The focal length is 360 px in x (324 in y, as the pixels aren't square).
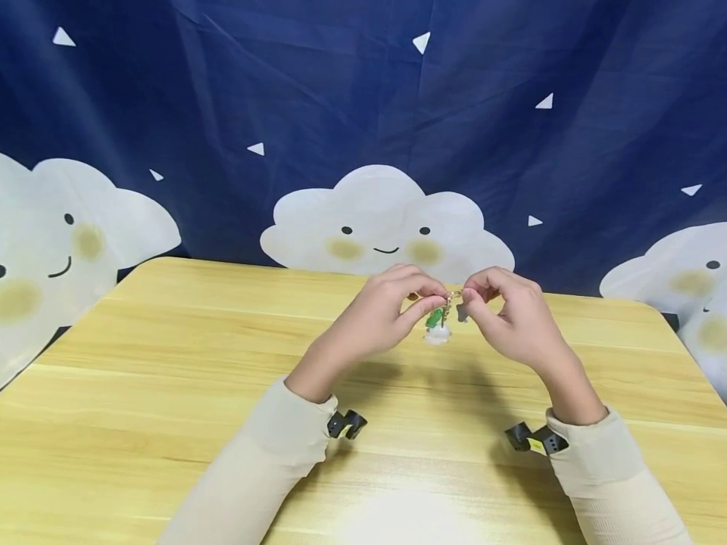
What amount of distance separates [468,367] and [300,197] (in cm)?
39.2

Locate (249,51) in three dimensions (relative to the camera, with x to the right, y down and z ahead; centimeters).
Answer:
(-13.3, -29.0, 43.8)

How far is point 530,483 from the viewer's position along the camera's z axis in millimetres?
402

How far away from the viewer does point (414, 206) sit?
558mm

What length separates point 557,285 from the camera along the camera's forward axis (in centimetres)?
64.7

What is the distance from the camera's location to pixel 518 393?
490mm

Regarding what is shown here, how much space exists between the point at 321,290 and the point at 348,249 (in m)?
0.101

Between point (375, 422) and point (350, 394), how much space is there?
58 mm

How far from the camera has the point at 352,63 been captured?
426 millimetres

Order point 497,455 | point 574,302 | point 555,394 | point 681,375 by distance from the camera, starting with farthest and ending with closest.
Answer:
point 574,302 → point 681,375 → point 497,455 → point 555,394

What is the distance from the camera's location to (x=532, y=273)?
0.632 meters

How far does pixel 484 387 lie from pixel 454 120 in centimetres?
41.3

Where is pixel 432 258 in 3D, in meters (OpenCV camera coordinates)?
(0.125, -0.028, 0.636)

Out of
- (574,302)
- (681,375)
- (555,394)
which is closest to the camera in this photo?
(555,394)

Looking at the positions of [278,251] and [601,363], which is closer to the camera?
[601,363]

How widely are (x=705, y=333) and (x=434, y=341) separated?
469 millimetres

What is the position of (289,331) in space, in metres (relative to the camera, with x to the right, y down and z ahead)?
(-0.118, 0.106, 0.593)

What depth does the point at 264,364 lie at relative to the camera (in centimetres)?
53.6

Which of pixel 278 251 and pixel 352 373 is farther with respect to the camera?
pixel 278 251

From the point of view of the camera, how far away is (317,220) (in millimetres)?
597

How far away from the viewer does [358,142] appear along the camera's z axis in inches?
18.79

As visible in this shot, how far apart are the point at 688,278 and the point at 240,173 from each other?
0.784 meters

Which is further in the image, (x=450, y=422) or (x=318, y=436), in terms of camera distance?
(x=450, y=422)
